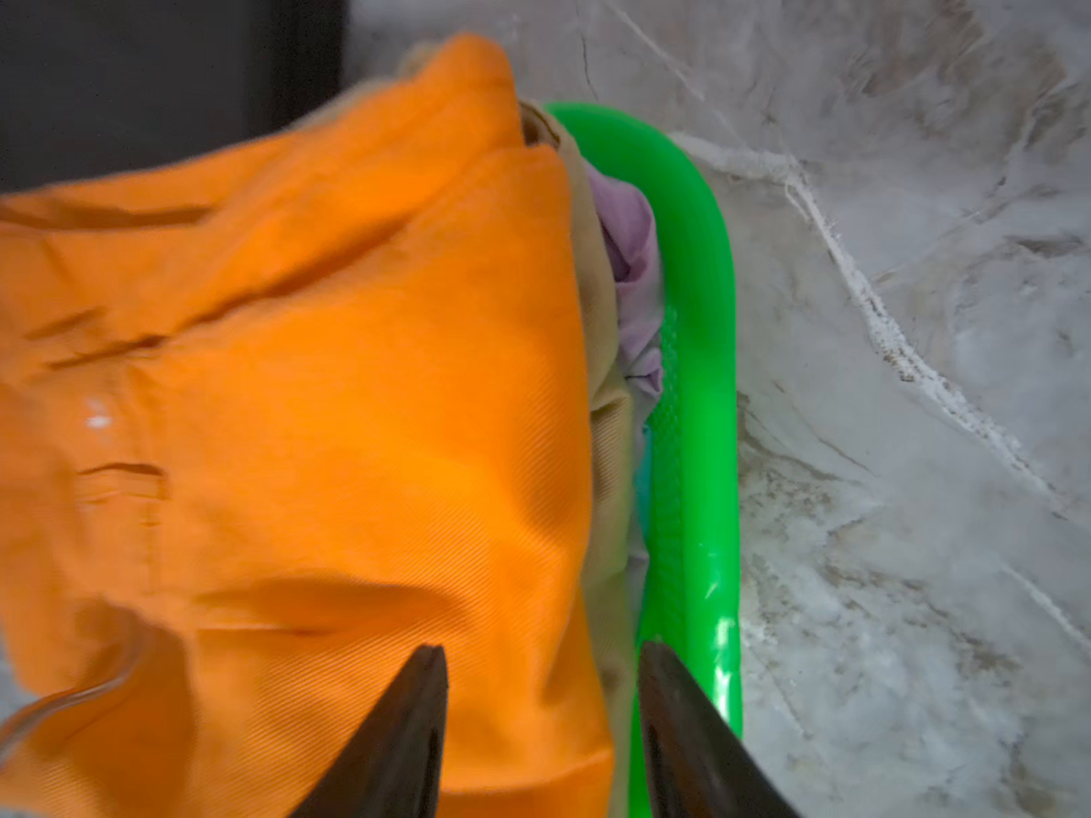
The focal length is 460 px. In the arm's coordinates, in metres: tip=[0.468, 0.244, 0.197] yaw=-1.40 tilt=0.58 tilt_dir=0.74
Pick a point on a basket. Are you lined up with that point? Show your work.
Basket: pixel (693, 506)
Going straight down, the gripper lands at: (626, 546)
Offset right in the image ≈ 0.026 m
Offset up in the image ≈ 0.020 m
Image right, in the arm's axes = (cos(yaw), sin(yaw)) = (cos(-1.40), sin(-1.40)) = (0.170, -0.985)
Image up, in the arm's axes = (-sin(yaw), cos(yaw)) = (0.985, 0.170)
Move = offset right × image right + offset up × image up = 0.026 × (0.170, -0.985) + 0.020 × (0.985, 0.170) = (0.024, -0.022) m
Goal = tip + move = (0.468, 0.244) + (0.024, -0.022) = (0.492, 0.222) m
Distance to move = √(0.024² + (-0.022)²) = 0.033 m
Lined up (within 0.02 m)? 0.033 ≥ 0.02, so no
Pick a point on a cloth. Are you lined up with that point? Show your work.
Cloth: pixel (243, 521)
Going straight down, the gripper lands at: (626, 546)
Offset right in the image ≈ -0.127 m
Offset up in the image ≈ 0.013 m
Image right, in the arm's axes = (cos(yaw), sin(yaw)) = (cos(-1.40), sin(-1.40)) = (0.170, -0.985)
Image up, in the arm's axes = (-sin(yaw), cos(yaw)) = (0.985, 0.170)
Move = offset right × image right + offset up × image up = -0.127 × (0.170, -0.985) + 0.013 × (0.985, 0.170) = (-0.009, 0.127) m
Goal = tip + move = (0.468, 0.244) + (-0.009, 0.127) = (0.459, 0.371) m
Distance to move = √((-0.009)² + 0.127²) = 0.127 m
Lined up (within 0.02 m)? 0.127 ≥ 0.02, so no
